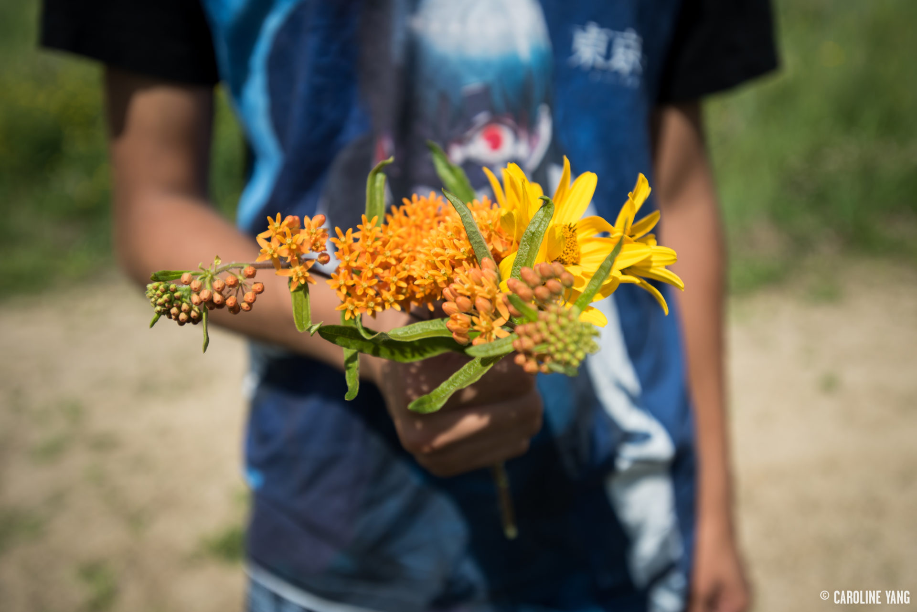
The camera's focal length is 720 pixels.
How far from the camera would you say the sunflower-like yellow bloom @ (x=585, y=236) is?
33.4 cm
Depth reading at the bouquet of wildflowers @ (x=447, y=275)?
31.1 cm
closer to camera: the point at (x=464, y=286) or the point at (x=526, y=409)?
the point at (x=464, y=286)
